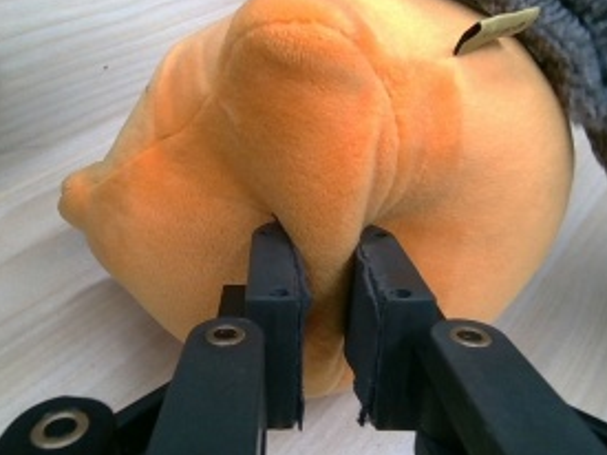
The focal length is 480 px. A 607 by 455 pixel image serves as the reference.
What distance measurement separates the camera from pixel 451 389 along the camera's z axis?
0.06m

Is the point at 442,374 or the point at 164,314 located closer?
the point at 442,374

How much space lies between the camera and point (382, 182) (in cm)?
9.2

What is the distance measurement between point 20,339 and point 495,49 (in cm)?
16.0

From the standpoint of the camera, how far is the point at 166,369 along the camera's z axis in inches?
5.94

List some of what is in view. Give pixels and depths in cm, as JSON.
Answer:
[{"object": "orange plush", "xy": [341, 149], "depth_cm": 9.5}]

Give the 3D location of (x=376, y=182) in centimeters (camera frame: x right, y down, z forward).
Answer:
(1.4, -0.9, 9.2)

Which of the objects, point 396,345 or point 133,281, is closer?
point 396,345

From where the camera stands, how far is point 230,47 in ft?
0.28

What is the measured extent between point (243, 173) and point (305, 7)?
32 millimetres

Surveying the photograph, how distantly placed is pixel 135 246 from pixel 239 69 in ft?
0.16

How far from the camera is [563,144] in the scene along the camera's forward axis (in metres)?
0.13

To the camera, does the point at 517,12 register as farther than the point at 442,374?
Yes

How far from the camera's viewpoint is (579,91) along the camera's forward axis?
13.2cm

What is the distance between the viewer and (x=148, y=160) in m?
0.10

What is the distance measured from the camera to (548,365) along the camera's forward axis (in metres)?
0.19

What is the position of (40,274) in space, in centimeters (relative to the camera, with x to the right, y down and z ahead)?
(-9.0, 1.6, 15.8)

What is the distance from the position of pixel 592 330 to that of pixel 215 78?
0.20 metres
